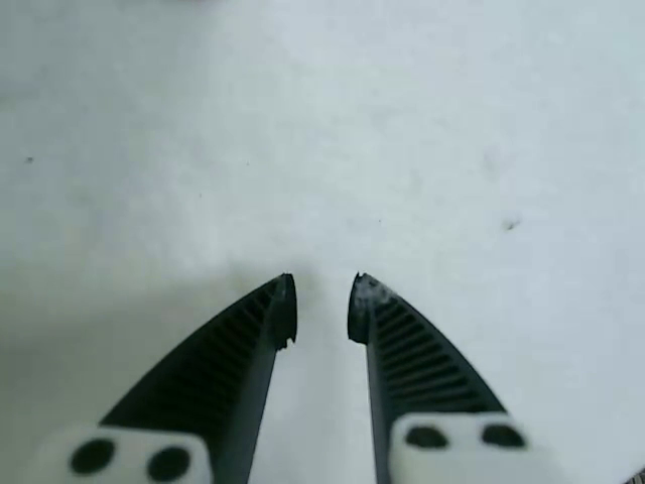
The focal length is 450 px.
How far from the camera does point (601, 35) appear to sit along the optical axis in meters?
0.20

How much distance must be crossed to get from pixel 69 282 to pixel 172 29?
8.7cm

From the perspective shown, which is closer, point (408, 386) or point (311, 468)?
point (408, 386)

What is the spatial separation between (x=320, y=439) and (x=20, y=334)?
0.345ft

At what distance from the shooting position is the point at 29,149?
0.14m

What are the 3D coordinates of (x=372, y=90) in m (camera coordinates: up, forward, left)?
(0.057, 0.169, -0.015)

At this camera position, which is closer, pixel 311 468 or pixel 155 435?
pixel 155 435

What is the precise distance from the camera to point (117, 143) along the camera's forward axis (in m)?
0.14

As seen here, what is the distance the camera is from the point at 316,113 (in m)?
0.16

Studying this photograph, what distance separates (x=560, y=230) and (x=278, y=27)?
0.465 ft

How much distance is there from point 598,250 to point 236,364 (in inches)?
6.94

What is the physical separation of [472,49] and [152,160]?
0.422ft

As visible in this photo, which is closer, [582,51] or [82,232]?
[82,232]

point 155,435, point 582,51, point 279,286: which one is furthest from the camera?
point 582,51

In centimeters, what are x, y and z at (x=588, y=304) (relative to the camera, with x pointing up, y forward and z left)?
(-2.7, 20.3, -11.4)

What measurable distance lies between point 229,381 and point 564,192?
16.7 cm

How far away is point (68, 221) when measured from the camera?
0.14 m

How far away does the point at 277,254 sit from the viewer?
0.527ft

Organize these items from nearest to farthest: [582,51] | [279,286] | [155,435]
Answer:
[155,435]
[279,286]
[582,51]

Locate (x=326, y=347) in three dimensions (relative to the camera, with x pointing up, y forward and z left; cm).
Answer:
(-3.9, 16.7, 0.3)

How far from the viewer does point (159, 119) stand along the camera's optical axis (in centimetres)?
14.7

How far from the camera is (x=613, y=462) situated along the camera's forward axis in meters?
0.21

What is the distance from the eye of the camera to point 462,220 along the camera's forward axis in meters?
0.18
